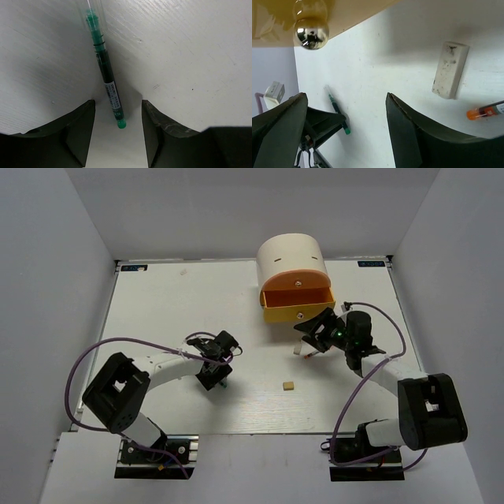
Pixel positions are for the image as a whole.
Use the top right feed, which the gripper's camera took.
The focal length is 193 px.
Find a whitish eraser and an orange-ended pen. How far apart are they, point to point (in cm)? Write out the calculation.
Whitish eraser: at (451, 69), depth: about 18.0 cm
Orange-ended pen: at (492, 110), depth: about 15.6 cm
Gap across the image: about 4.2 cm
Depth gap = 18.0 - 15.6 = 2.4 cm
Total distance = sqrt(gap across the image^2 + depth gap^2) = sqrt(4.2^2 + 2.4^2) = 4.8 cm
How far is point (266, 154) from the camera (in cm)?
8.1
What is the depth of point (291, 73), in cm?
83.8
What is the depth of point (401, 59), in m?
0.252
